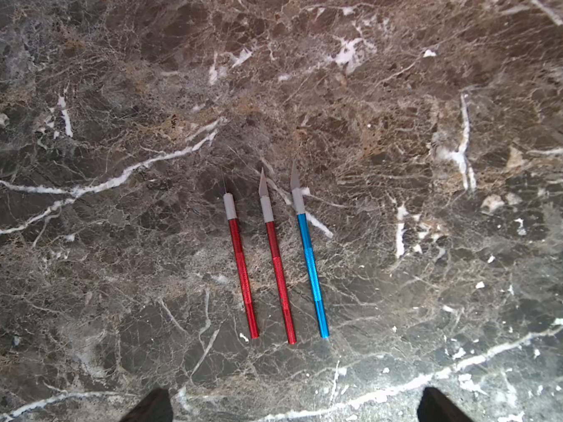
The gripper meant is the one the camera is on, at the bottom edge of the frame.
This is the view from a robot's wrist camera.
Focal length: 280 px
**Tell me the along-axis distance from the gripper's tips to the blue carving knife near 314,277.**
Roughly 12.8 centimetres ahead of the tips.

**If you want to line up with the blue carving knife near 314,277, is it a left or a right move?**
The blue carving knife near 314,277? right.

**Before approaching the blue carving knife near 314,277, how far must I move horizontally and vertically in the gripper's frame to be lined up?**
You'd move 1.7 centimetres to the right and 3.6 centimetres down.

